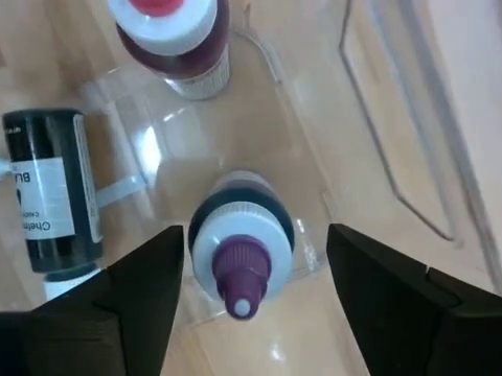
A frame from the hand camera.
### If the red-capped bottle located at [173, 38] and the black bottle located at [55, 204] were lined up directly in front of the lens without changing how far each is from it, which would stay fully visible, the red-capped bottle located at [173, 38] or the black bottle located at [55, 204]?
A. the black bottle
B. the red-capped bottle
B. the red-capped bottle

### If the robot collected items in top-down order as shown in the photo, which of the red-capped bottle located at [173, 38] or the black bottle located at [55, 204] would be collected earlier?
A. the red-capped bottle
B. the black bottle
A. the red-capped bottle

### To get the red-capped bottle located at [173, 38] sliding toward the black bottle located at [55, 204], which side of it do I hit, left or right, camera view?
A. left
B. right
B. right

